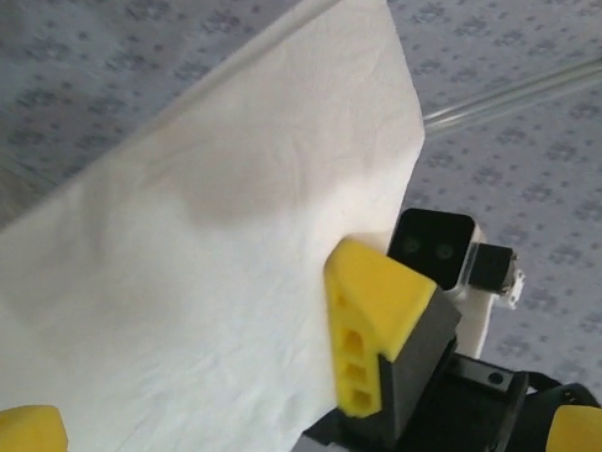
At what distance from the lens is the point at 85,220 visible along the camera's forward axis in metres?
0.118

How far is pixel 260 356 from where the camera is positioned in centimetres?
15.1

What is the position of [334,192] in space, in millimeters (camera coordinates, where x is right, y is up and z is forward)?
(11, 11, 155)

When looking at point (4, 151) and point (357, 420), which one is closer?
point (357, 420)

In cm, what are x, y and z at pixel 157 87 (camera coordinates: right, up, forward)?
(-19.6, 18.9, 66.8)

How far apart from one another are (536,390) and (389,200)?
0.568 ft

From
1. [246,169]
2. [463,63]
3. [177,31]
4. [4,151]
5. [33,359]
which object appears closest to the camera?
[33,359]

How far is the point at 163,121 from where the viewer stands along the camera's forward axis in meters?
0.125

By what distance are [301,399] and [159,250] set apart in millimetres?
77

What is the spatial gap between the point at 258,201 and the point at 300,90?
0.113 feet

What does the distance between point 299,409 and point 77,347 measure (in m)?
0.080

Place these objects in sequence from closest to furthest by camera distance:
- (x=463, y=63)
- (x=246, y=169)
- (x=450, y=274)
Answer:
(x=246, y=169)
(x=450, y=274)
(x=463, y=63)

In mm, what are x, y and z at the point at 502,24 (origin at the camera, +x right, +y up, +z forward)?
(300, 300, 732)

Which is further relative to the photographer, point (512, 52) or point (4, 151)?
point (512, 52)

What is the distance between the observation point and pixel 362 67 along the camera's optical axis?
0.155 m

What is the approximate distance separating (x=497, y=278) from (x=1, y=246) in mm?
204

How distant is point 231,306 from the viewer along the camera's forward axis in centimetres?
14.1

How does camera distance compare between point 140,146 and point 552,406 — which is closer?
point 140,146

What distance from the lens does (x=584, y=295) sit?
76.1cm

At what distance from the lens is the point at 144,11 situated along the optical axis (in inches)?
21.90

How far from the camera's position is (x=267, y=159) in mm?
139

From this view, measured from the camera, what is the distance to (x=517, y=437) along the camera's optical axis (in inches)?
9.39
